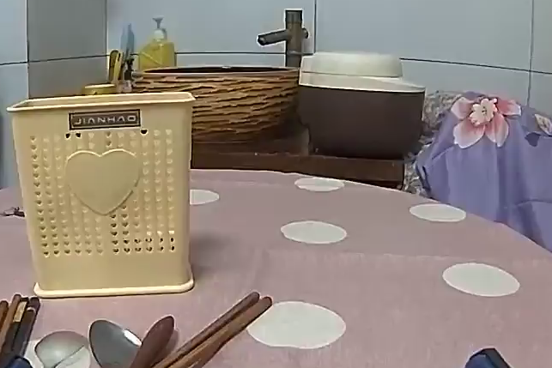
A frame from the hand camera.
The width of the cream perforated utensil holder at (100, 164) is 13 centimeters.
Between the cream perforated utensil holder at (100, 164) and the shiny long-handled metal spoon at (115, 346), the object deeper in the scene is the cream perforated utensil holder.
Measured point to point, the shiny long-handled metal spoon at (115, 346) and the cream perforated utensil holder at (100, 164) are 14 centimeters apart.
